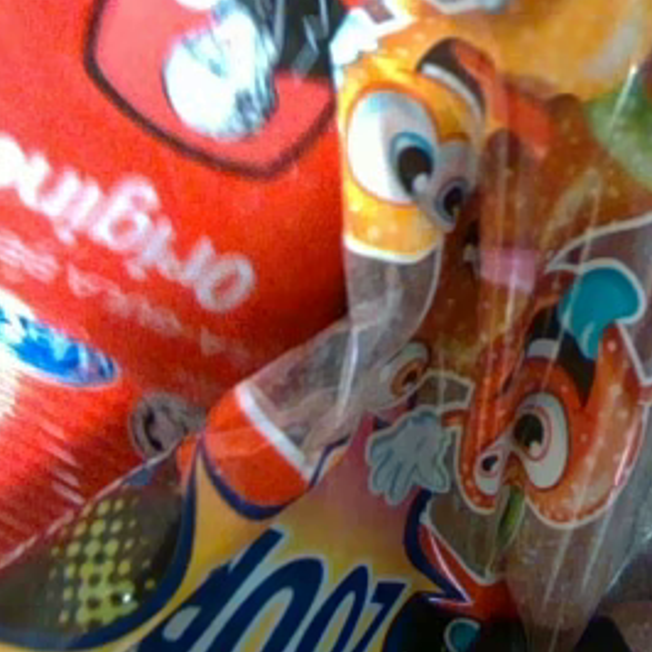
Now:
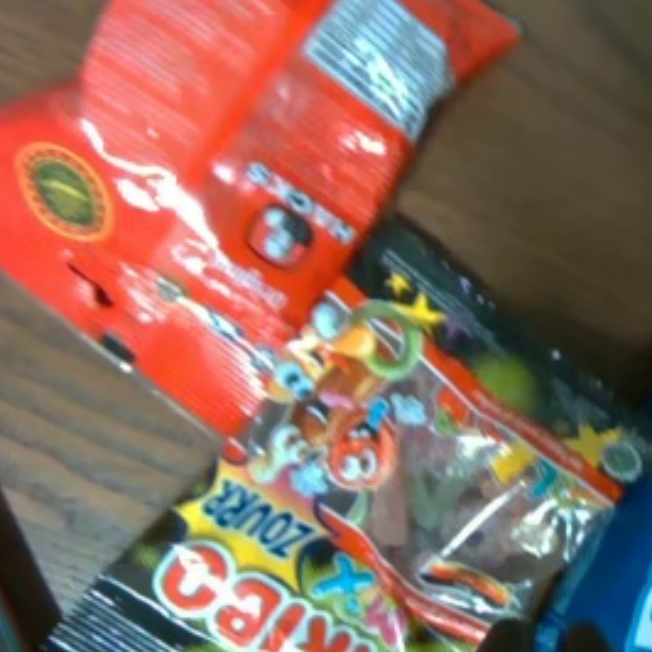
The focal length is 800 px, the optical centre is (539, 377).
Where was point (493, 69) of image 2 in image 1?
out of view
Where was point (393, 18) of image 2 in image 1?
out of view
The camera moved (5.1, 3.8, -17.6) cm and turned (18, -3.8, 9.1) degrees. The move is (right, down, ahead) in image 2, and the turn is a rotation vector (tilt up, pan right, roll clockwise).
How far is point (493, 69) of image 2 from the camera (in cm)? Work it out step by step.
In image 1: out of view, so can't triangulate
Estimated depth ≈ 28.2 cm
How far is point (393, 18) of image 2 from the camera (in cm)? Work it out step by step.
In image 1: out of view, so can't triangulate
Estimated depth ≈ 23.9 cm
